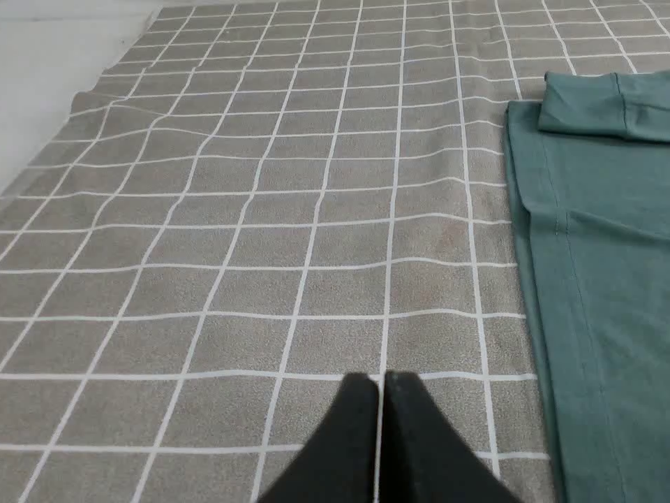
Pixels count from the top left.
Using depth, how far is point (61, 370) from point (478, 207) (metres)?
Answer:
0.246
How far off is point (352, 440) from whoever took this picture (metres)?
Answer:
0.089
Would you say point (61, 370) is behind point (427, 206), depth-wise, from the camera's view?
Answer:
no
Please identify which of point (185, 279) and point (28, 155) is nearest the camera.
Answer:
point (185, 279)
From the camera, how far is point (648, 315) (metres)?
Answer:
0.301
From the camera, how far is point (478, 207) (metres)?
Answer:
0.381
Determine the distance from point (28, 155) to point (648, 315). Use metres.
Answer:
0.461
